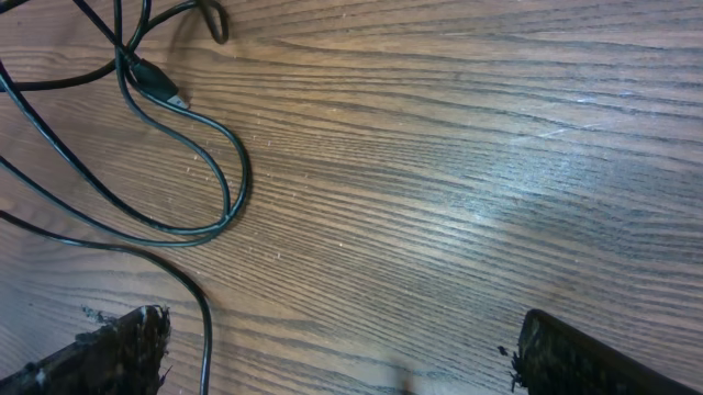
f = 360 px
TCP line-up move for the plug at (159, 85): left: 5.6 inches, up: 1.4 inches
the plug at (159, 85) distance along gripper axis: 8.0 inches
